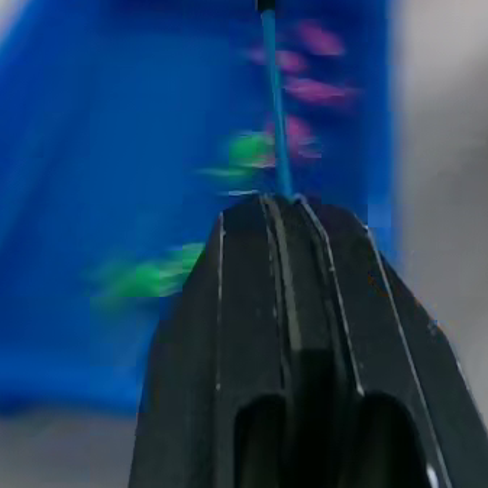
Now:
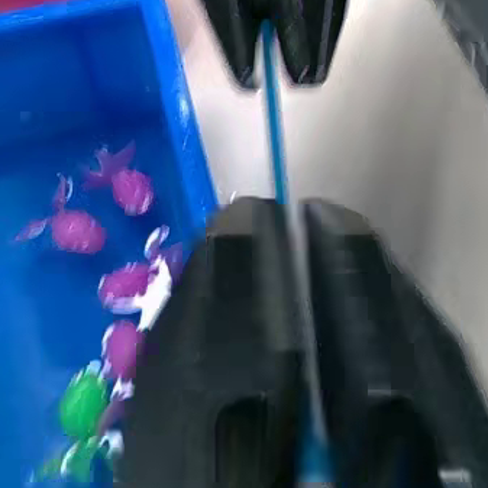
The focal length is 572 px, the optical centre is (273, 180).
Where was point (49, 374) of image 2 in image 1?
[228, 131]
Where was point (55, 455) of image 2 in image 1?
[217, 178]
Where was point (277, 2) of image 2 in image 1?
moved
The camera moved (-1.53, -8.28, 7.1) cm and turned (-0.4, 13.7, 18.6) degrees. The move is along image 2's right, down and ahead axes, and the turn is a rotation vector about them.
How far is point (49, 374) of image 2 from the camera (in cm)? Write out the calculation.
Match in image 1: (228, 131)
Lens distortion: small
Corrected for the turn = (228, 131) rotated by (0.4, -13.7, -18.6) degrees = (72, 165)
Disparity in y = 165 - 374 = -209 px
Pixels from centre = 165 - 180 = -15 px
Depth = (focal length · move down - pixels from centre · move ahead) / disparity = (572 · (-8.28) - (-15) · 7.1) / (-209) = (-4736.16 - (-106.5)) / (-209) = -4629.66 / (-209) = 22.2 cm
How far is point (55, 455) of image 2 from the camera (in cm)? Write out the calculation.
Match in image 1: (217, 178)
Lens distortion: small
Corrected for the turn = (217, 178) rotated by (0.4, -13.7, -18.6) degrees = (77, 216)
Disparity in y = 216 - 455 = -239 px
Pixels from centre = 216 - 180 = 36 px
Depth = (focal length · move down - pixels from centre · move ahead) / disparity = (572 · (-8.28) - 36 · 7.1) / (-239) = (-4736.16 - 255.6) / (-239) = -4991.76 / (-239) = 20.9 cm
